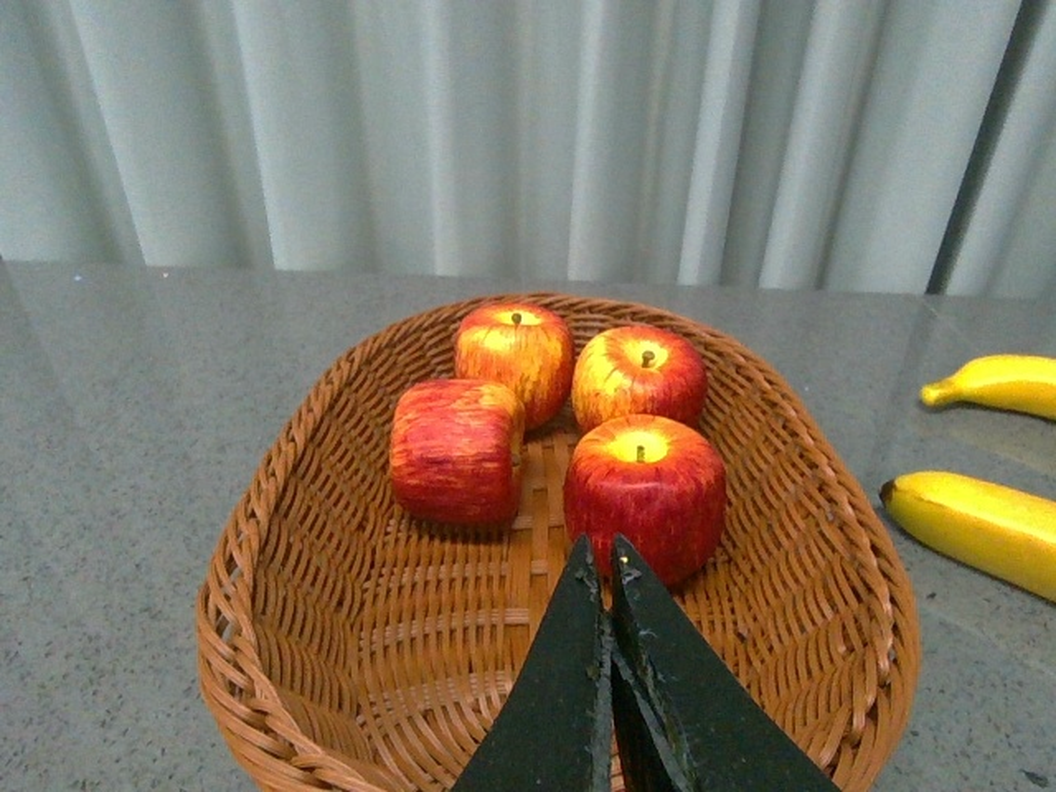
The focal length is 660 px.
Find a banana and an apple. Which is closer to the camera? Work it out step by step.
Banana: pixel (992, 527), depth ≈ 30.2 cm
Apple: pixel (647, 477), depth ≈ 25.1 cm
Depths: 25.1 < 30.2
Closer: apple
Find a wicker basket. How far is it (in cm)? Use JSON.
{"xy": [365, 631], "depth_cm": 26.1}
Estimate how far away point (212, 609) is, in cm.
20.4
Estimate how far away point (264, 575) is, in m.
0.227
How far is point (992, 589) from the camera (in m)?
0.306
